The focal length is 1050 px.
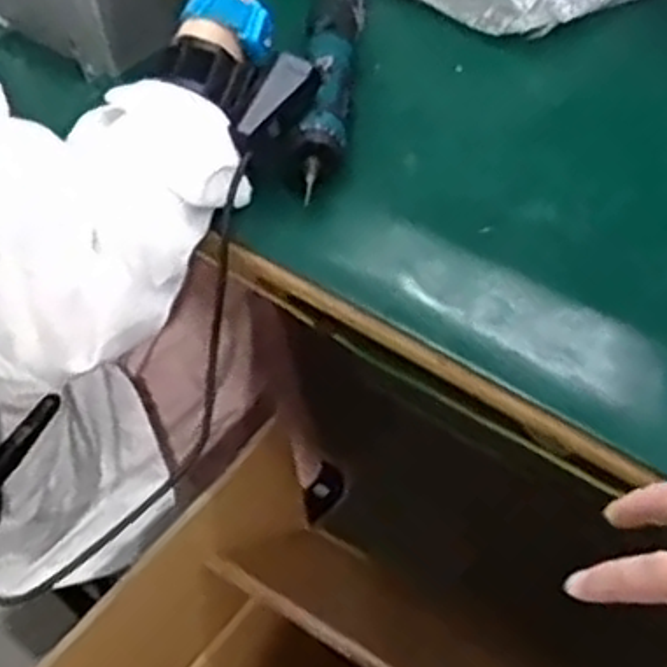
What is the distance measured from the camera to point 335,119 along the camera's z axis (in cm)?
66.9

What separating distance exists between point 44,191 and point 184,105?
0.10 m

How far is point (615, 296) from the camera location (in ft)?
1.95

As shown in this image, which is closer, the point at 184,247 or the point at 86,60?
the point at 184,247

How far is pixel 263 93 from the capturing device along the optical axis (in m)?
0.64

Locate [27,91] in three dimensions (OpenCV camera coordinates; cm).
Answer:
(-23.4, -18.6, 81.5)

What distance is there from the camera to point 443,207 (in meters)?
0.66

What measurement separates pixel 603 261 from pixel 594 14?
27.9cm

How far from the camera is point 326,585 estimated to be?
37.83 inches

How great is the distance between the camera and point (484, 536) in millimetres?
1228

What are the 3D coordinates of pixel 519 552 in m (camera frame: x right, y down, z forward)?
(0.214, 0.249, 1.202)

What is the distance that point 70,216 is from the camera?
0.58m

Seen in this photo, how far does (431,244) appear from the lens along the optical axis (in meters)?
0.64

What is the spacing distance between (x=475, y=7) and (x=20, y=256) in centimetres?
41.0

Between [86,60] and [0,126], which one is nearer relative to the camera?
[0,126]

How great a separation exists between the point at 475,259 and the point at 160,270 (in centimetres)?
18.7

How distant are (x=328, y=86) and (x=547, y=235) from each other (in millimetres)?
179

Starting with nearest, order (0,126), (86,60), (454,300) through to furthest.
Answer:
(0,126), (454,300), (86,60)

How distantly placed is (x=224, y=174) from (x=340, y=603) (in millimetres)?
474

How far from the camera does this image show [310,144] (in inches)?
25.73

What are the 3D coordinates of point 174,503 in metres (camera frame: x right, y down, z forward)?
(-0.138, 0.148, 0.946)

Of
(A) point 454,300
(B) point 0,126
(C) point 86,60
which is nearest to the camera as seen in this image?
(B) point 0,126

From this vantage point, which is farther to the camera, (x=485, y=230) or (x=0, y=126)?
(x=485, y=230)
